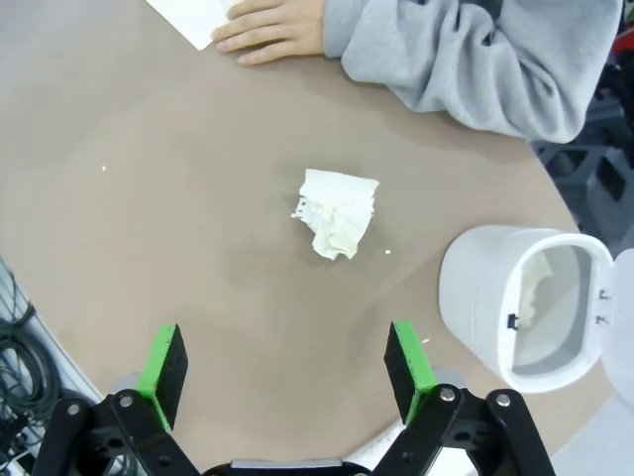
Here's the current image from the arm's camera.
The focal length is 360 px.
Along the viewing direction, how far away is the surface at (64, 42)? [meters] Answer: 0.327 meters.
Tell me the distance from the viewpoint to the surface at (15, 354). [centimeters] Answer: 50.3 centimeters.
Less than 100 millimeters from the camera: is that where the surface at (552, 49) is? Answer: No.
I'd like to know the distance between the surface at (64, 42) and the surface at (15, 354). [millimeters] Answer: 576 millimeters.
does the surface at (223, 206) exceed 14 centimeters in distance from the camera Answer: Yes.
